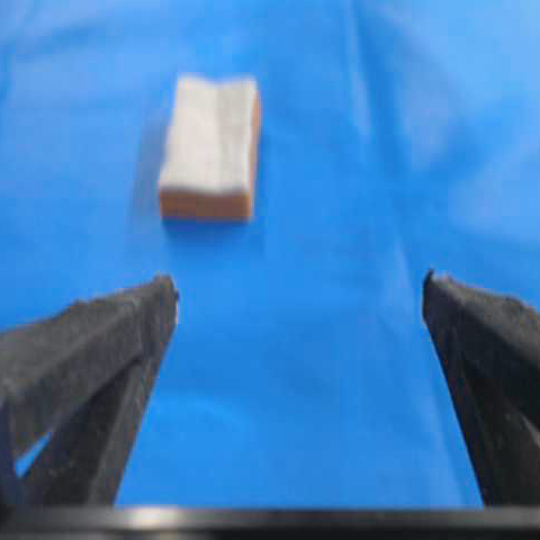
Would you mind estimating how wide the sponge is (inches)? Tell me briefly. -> About 2.2 in across.
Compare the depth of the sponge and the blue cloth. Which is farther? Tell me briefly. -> That would be the sponge.
